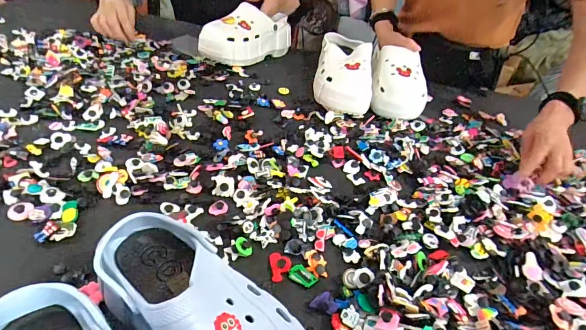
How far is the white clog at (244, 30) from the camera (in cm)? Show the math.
Opposite edges: (198, 37), (291, 38)
Physical size: about 22.2 cm
Size in the image = sqrt((291 - 198)^2 + (38 - 37)^2) = 93 px
Focal length: about 360 px
Depth = focal length * physical size / size in the image = 360 * 22.2 / 93 = 85.9 cm
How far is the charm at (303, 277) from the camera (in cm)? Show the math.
Opposite edges: (291, 267), (312, 285)
Physical size: about 3.2 cm
Size in the image = sqrt((312 - 291)^2 + (285 - 267)^2) = 28 px
Depth = focal length * physical size / size in the image = 360 * 3.2 / 28 = 41.1 cm
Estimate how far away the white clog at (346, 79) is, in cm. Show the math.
Opposite edges: (340, 34), (340, 113)
Physical size: about 16.8 cm
Size in the image = 113 - 34 = 79 px
Depth = focal length * physical size / size in the image = 360 * 16.8 / 79 = 76.6 cm
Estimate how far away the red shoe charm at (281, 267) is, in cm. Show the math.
Opposite edges: (277, 252), (277, 283)
Physical size: about 3.6 cm
Size in the image = 283 - 252 = 31 px
Depth = focal length * physical size / size in the image = 360 * 3.6 / 31 = 41.8 cm
